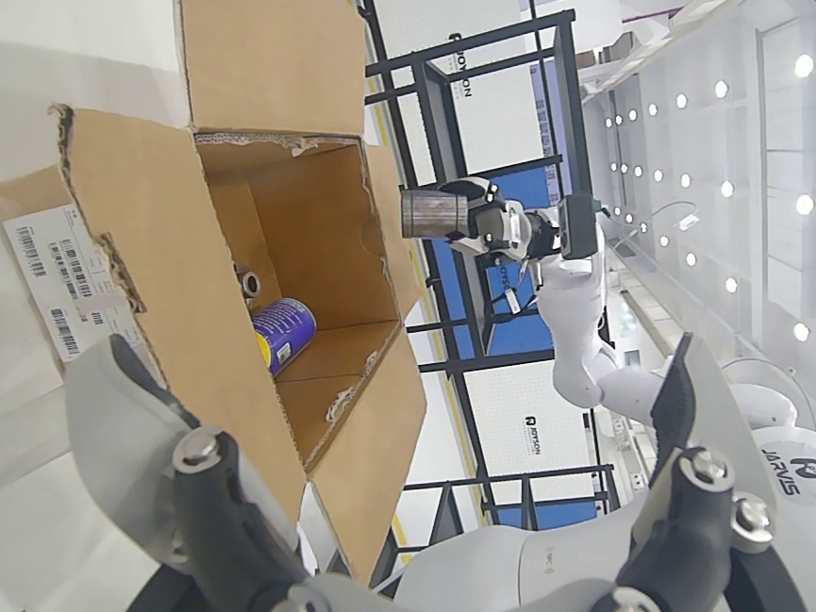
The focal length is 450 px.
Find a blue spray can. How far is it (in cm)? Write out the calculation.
Pixel: (286, 327)
Edge pixels: (261, 310), (300, 352)
Size in the image = sqrt((300 - 261)^2 + (352 - 310)^2) = 57 px
Real size: about 6.0 cm
Distance = focal length * real size / size in the image = 450 * 6.0 / 57 = 47.4 cm
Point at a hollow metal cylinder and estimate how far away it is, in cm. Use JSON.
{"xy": [429, 215], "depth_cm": 50.8}
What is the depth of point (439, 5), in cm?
289.4
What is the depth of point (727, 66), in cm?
482.2
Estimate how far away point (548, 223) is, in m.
0.576
